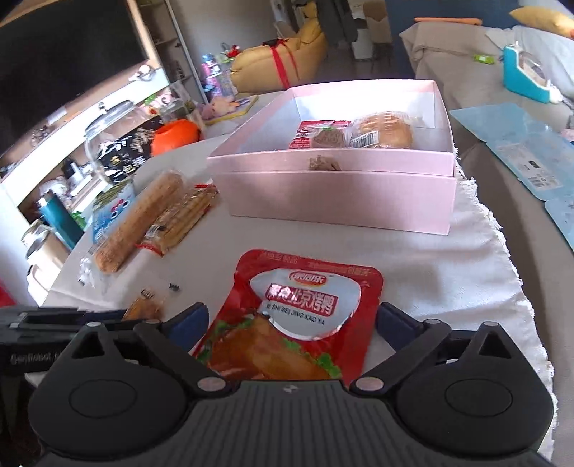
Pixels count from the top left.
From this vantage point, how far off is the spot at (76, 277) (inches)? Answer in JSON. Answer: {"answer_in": 10.9}
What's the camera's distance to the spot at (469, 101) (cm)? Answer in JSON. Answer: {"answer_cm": 56.2}
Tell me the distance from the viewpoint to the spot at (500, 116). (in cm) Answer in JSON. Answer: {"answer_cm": 45.5}
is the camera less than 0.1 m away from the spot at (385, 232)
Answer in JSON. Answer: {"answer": false}
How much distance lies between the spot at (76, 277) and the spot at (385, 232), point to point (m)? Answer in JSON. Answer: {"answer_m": 0.377}
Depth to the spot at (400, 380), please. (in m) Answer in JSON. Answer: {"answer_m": 0.057}
